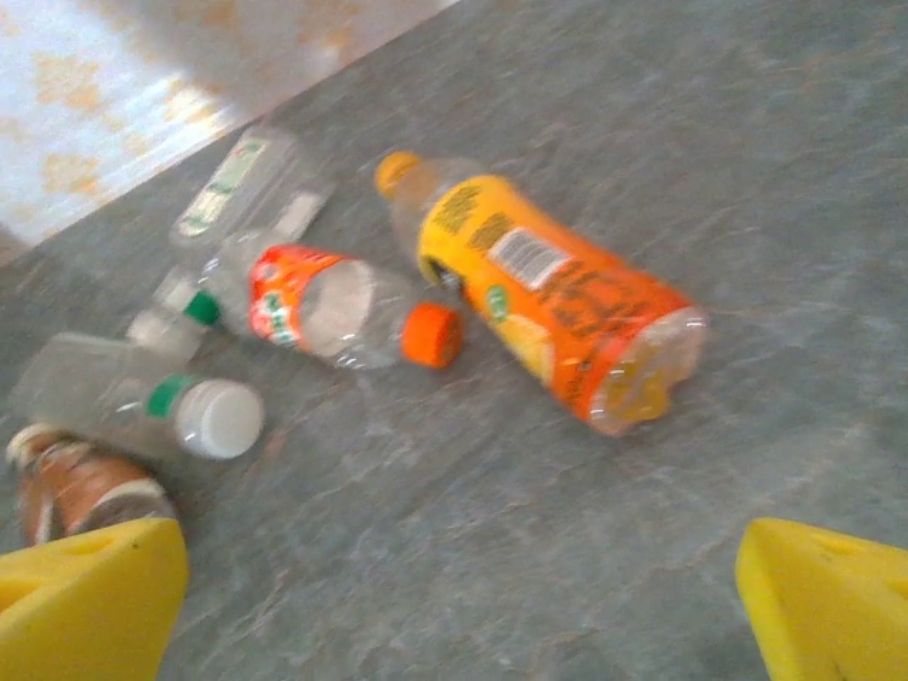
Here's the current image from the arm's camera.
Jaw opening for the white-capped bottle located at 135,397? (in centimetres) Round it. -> 6
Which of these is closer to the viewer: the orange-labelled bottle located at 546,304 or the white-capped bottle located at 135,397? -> orange-labelled bottle
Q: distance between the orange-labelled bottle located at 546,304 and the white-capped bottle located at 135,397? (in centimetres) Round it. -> 23
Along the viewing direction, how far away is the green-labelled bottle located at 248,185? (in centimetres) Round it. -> 35
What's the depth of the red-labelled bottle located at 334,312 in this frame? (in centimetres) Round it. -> 28
